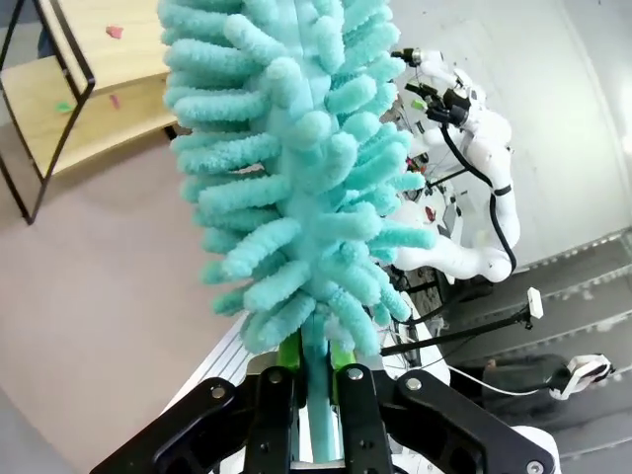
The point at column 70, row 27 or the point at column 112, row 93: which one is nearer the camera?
The point at column 70, row 27.
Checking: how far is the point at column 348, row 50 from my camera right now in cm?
9.4 centimetres.
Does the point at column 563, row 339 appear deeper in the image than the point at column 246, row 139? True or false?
True.
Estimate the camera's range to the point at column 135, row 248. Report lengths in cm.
62.3 centimetres.
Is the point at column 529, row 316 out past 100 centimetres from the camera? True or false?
False.
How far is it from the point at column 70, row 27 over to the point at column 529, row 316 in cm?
88.4 centimetres.
